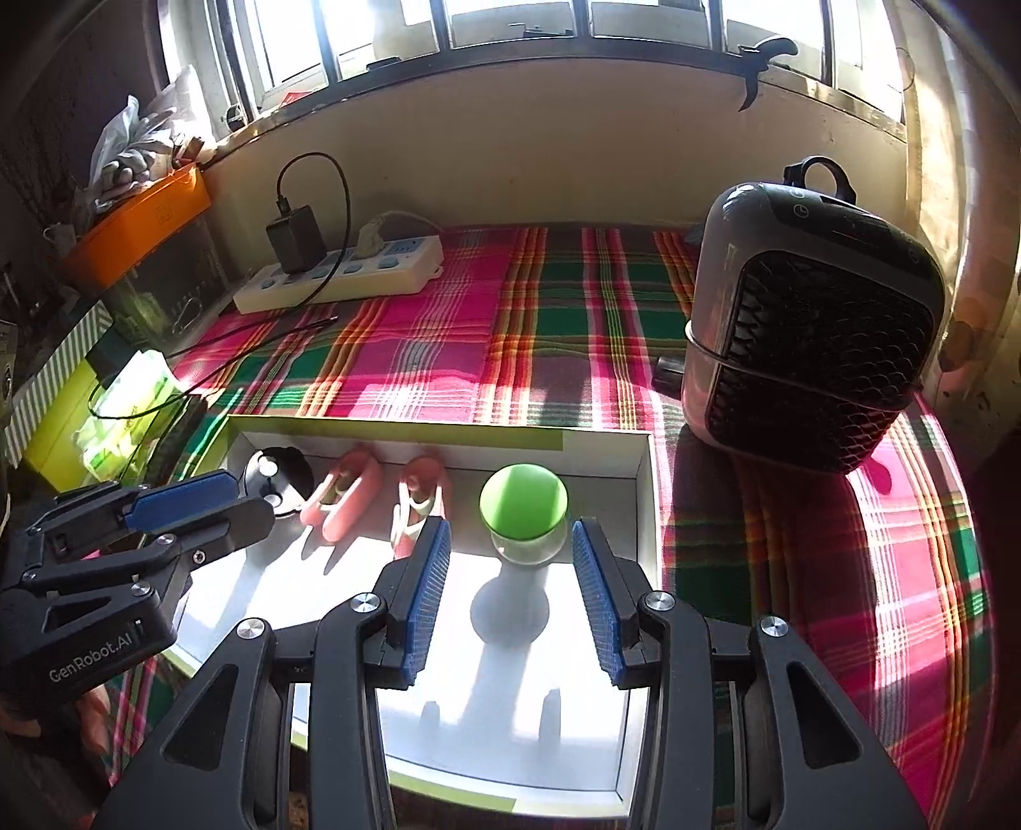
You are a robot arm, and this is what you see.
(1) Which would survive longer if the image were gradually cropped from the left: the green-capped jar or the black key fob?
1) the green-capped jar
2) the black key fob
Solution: 1
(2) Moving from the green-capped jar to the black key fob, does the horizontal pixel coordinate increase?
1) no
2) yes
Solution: 1
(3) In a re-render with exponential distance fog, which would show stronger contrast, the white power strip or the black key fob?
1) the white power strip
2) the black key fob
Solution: 2
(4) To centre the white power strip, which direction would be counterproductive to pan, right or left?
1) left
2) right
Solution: 2
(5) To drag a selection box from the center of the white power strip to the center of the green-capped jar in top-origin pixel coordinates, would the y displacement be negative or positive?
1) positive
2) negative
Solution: 1
